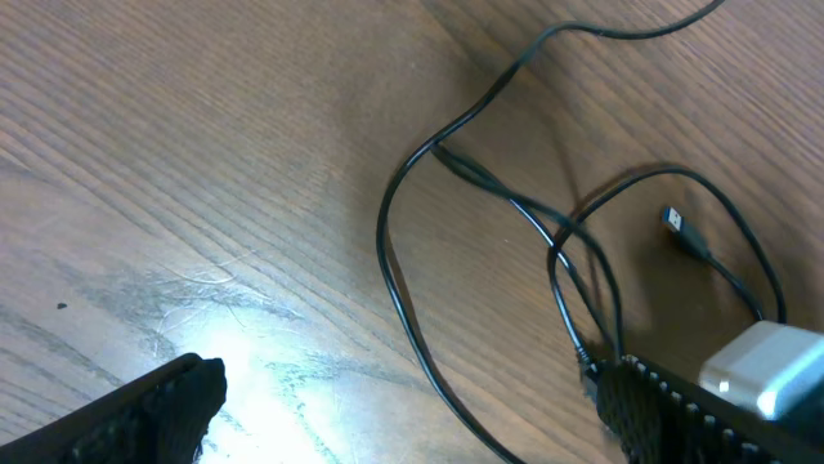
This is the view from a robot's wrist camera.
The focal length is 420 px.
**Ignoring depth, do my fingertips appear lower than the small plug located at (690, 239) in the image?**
yes

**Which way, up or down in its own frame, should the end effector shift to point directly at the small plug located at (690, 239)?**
down

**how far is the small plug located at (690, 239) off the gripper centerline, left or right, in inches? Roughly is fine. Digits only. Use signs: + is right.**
7

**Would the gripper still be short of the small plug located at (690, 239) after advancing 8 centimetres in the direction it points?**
yes

